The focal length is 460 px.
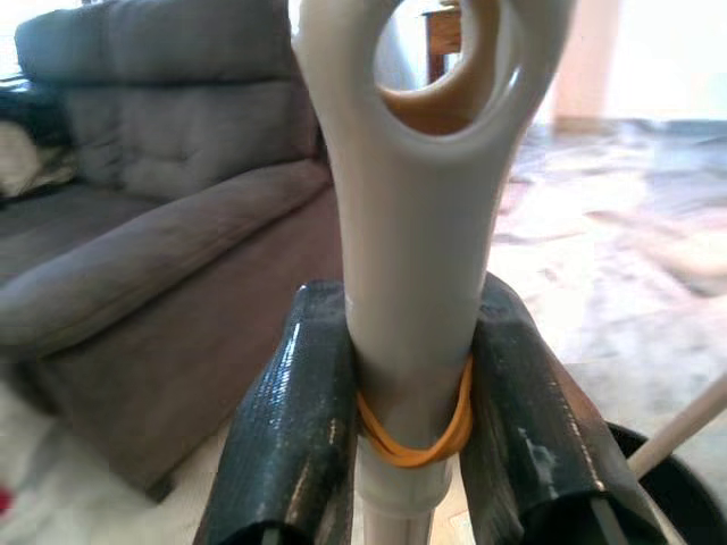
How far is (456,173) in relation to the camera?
80mm

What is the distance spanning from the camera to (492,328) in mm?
74

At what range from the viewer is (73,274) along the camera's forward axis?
785 millimetres

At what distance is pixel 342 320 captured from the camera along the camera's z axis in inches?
2.86

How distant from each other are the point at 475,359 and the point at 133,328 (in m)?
0.839

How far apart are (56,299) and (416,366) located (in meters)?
0.868

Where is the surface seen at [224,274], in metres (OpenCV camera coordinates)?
(-0.272, 0.007, 0.888)

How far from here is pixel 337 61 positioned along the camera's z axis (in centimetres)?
7.7

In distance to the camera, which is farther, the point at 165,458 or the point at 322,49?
the point at 165,458

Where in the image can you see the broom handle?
(414, 227)

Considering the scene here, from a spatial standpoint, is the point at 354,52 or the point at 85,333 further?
the point at 85,333

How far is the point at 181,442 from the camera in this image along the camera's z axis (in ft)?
3.048

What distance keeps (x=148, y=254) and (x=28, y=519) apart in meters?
0.689

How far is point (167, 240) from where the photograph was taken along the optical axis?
2.713 feet

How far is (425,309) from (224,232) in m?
0.861

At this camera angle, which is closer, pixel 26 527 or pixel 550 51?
pixel 550 51

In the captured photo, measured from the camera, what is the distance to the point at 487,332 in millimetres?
74

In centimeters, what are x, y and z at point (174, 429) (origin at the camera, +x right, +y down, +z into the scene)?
(-37.4, 31.0, 90.0)
